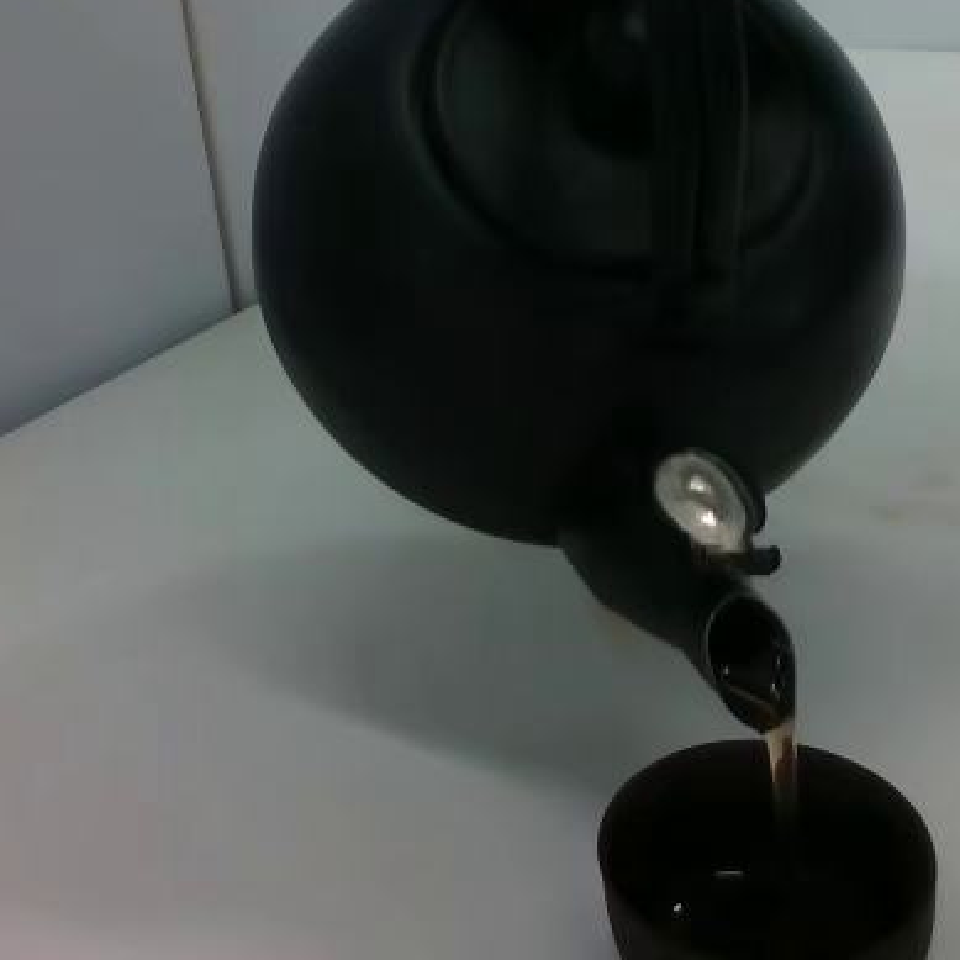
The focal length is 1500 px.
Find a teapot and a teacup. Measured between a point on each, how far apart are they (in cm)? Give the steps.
Teapot: pixel (504, 297), depth ≈ 22.8 cm
Teacup: pixel (763, 877), depth ≈ 26.1 cm
Difference in the image plane ≈ 10.9 cm
Depth difference = 26.1 - 22.8 = 3.3 cm
Straight-line distance = √(difference in the image plane² + depth difference²) = √(10.9² + 3.3²) = 11.4 cm
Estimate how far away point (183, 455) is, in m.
0.443
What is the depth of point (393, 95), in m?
0.235
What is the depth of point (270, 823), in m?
0.292
